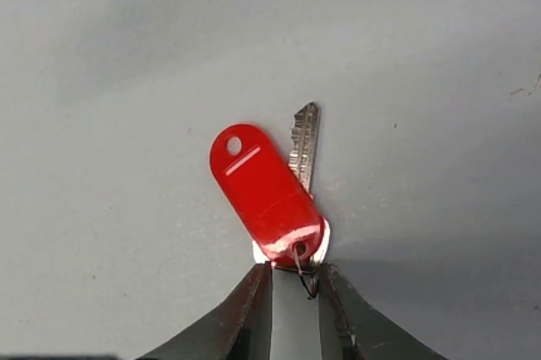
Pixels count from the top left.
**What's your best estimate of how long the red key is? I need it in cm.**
5.0 cm.

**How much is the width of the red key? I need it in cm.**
2.2 cm.

